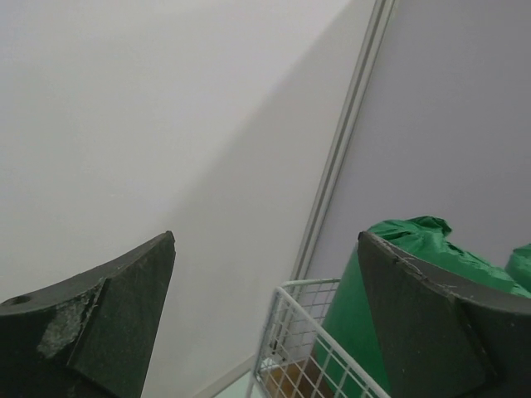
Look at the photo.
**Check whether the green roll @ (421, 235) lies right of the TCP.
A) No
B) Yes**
B) Yes

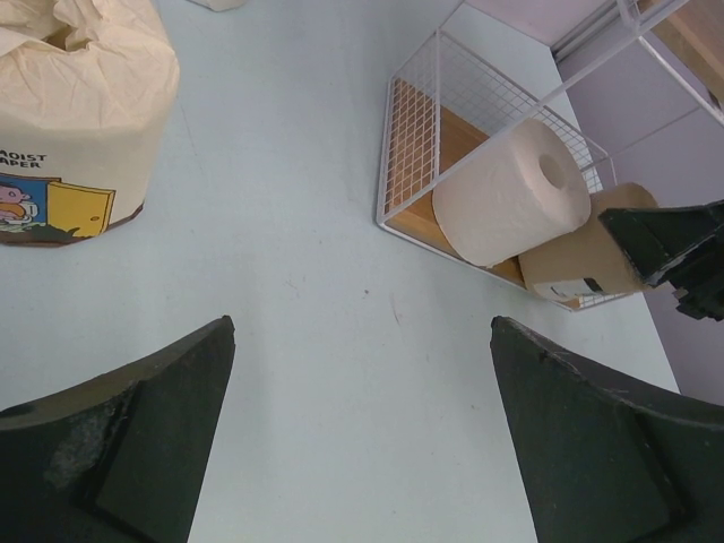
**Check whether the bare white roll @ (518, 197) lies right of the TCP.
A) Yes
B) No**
A) Yes

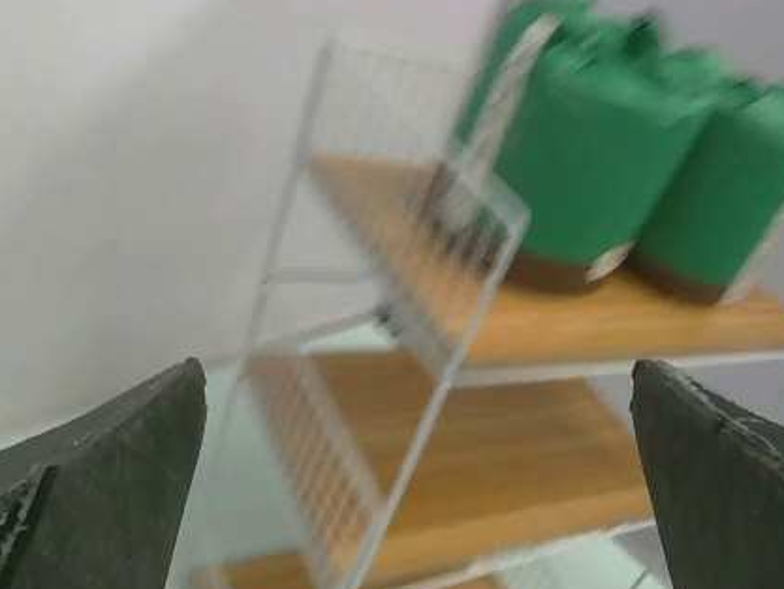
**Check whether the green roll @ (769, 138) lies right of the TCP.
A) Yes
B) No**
A) Yes

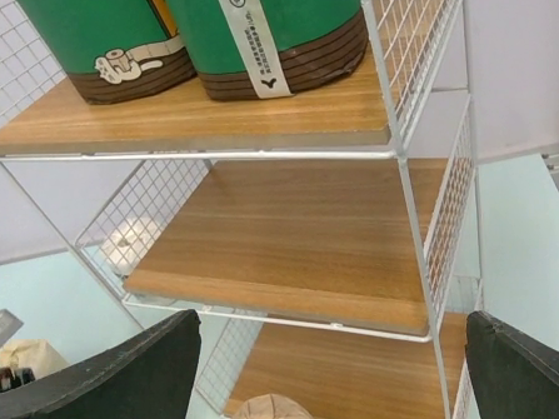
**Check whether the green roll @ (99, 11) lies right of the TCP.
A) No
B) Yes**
A) No

